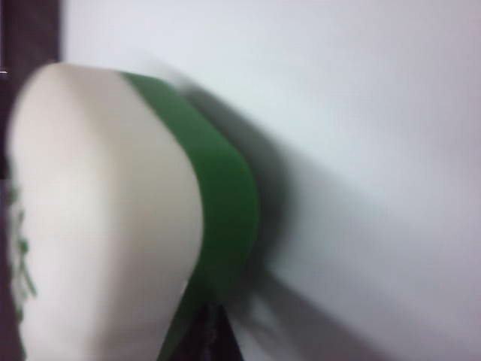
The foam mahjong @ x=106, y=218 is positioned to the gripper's left.
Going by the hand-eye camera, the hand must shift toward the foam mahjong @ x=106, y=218 up.
